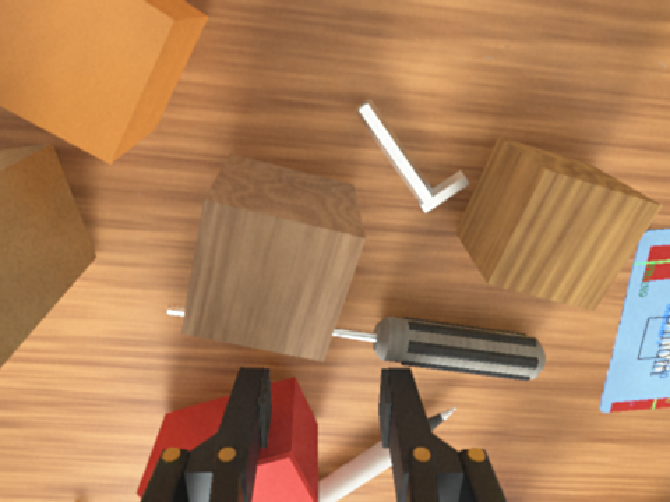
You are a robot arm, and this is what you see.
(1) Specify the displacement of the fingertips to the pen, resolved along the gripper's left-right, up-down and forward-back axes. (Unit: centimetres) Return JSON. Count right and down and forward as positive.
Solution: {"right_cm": 1.6, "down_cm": 5.2, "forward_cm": 0.9}
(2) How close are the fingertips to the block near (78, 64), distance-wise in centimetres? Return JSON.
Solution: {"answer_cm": 12.4}
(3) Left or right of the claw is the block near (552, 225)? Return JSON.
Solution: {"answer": "right"}
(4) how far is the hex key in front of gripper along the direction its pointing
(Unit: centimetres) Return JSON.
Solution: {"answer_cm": 1.3}
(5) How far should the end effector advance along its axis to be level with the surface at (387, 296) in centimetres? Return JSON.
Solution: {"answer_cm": 1.8}
